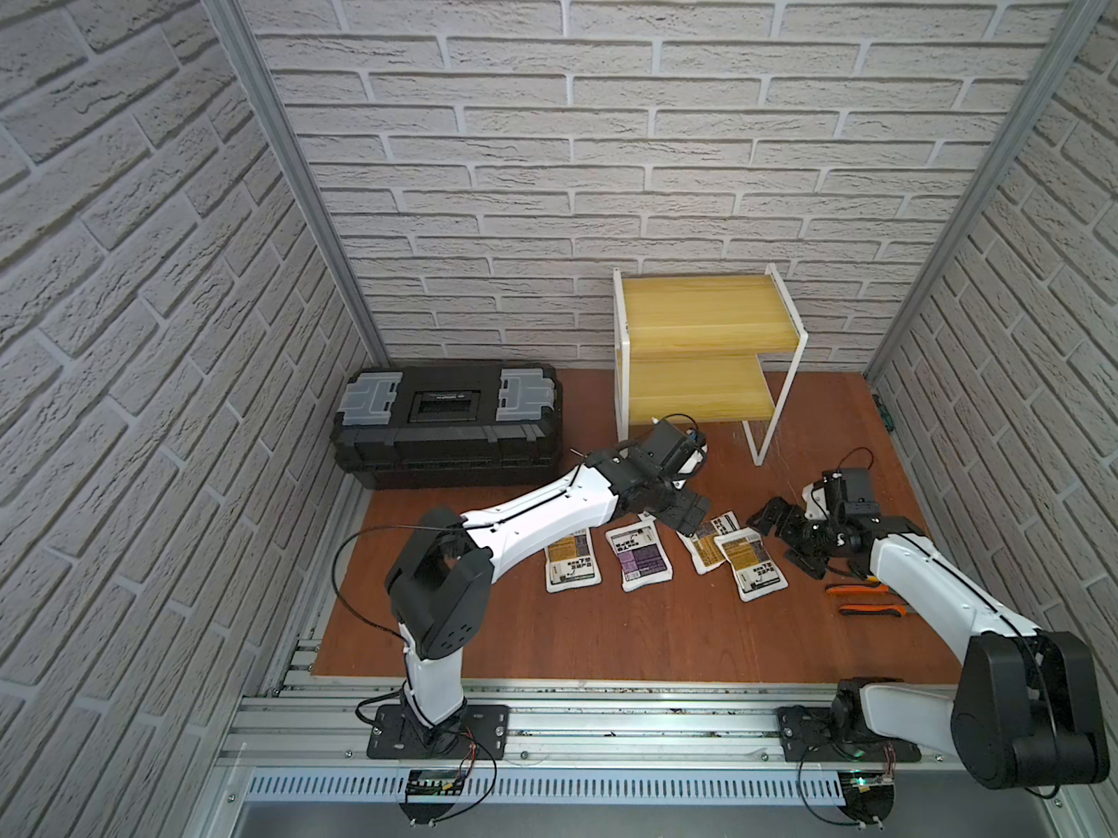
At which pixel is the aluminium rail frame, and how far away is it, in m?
(694, 737), 0.765 m
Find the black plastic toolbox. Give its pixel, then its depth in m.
(395, 425), 0.904 m
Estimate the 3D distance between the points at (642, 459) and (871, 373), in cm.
84.4
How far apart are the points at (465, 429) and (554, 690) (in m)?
0.465
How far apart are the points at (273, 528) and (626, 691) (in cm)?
64.5
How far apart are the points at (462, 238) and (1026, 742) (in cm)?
106.7
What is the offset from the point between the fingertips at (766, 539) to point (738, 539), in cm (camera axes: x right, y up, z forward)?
-3.8, -1.1, 4.8
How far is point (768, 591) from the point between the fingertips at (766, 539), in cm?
9.4
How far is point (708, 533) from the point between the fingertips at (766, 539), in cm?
11.2
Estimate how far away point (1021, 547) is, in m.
0.817
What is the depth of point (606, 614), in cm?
87.4
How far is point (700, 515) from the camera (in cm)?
75.9
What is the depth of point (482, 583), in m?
0.455
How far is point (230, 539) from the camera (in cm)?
74.5
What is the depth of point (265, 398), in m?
0.819
